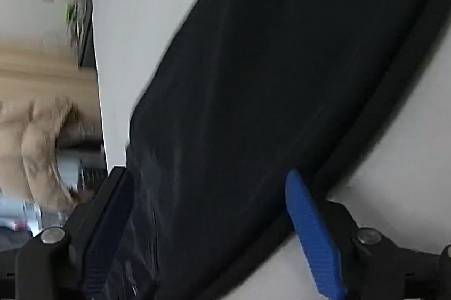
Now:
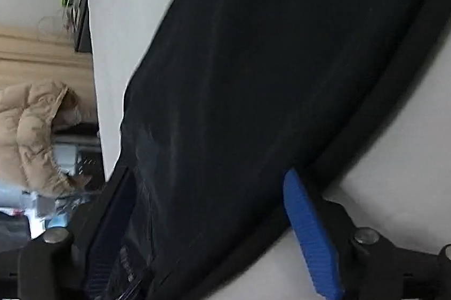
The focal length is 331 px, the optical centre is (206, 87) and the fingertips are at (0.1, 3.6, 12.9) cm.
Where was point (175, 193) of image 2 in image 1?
[178, 209]
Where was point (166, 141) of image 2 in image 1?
[169, 165]
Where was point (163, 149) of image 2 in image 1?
[167, 172]
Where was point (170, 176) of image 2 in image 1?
[173, 196]
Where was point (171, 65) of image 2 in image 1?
[174, 94]
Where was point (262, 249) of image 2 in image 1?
[265, 255]
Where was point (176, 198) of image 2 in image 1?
[179, 213]
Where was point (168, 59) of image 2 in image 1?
[171, 88]
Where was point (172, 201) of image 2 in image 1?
[176, 216]
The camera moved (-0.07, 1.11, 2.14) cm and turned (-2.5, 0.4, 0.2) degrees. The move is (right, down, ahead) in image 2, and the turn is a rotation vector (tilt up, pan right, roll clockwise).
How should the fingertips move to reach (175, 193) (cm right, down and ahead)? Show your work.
Match in image 1: (178, 209)
Lens distortion: small
Without the rotation = (178, 209) rotated by (2.5, -0.4, -0.2) degrees = (177, 193)
Disparity in x = 177 - 175 = 2 px, too small to triangulate
Depth by eye ≈ 25.6 cm
Right of the camera ≈ -2.5 cm
Down from the camera ≈ 8.5 cm
Offset = (right, down, depth) - fingertips = (-2.5, 8.5, 25.6) - (0.1, 3.6, 12.9) = (-2.6, 4.9, 12.7) cm
Would the fingertips close on that exact spot? no
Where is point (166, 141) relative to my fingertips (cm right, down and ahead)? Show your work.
Match in image 1: (169, 165)
Lens distortion: small
Without the rotation = (169, 165) rotated by (2.5, -0.4, -0.2) degrees = (167, 150)
Disparity in y = 150 - 141 = 9 px, too small to triangulate
Depth by eye ≈ 28.9 cm
Right of the camera = (x - centre x) · depth / focal length = (166 - 206) · 28.9 / 331 = -3.5 cm
Down from the camera = (y - centre y) · depth / focal length = (141 - 87) · 28.9 / 331 = 4.7 cm
Offset = (right, down, depth) - fingertips = (-3.5, 4.7, 28.9) - (0.1, 3.6, 12.9) = (-3.6, 1.1, 16.0) cm
Would the fingertips close on that exact spot? no
